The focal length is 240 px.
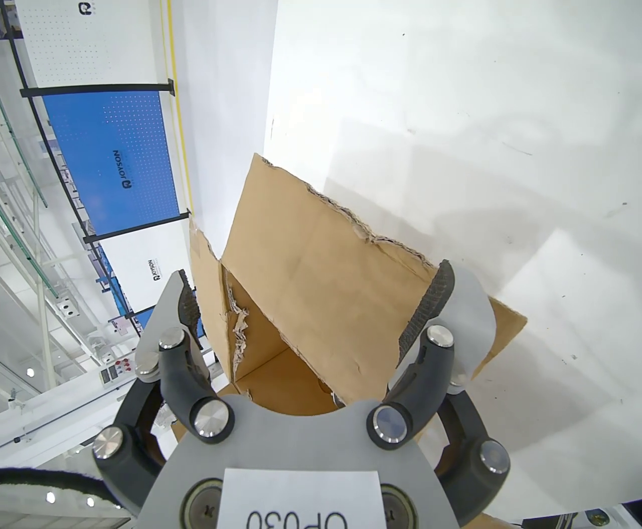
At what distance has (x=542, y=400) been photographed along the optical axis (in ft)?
0.625

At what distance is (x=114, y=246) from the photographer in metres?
2.729

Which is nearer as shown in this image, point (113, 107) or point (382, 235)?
point (382, 235)

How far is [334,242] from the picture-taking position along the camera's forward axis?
0.157 metres

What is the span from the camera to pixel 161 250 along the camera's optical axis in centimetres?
313.8

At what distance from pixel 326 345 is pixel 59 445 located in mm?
4349

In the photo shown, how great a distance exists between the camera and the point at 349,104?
0.844ft

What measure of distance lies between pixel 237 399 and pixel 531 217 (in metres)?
0.228

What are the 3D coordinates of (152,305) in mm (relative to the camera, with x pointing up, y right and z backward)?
(-790, -2279, -3452)

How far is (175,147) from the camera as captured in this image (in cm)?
259.3

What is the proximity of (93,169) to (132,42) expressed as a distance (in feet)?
3.906

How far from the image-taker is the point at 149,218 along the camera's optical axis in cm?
280.9

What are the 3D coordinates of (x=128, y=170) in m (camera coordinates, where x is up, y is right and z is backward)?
(0.830, -1.839, -2.395)

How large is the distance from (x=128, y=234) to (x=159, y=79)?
1700 millimetres

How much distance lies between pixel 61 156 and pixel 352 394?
3.034m

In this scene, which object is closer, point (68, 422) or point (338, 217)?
point (338, 217)

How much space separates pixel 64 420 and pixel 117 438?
14.657 feet

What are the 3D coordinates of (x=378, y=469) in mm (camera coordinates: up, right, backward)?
(-48, 16, -49)

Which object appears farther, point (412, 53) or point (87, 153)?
point (87, 153)

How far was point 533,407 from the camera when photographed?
0.649 feet

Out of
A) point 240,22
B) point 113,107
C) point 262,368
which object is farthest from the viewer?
point 113,107

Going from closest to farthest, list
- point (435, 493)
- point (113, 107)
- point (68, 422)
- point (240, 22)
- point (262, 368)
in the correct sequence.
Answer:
point (435, 493) < point (262, 368) < point (240, 22) < point (113, 107) < point (68, 422)

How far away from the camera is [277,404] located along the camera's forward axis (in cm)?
41.8
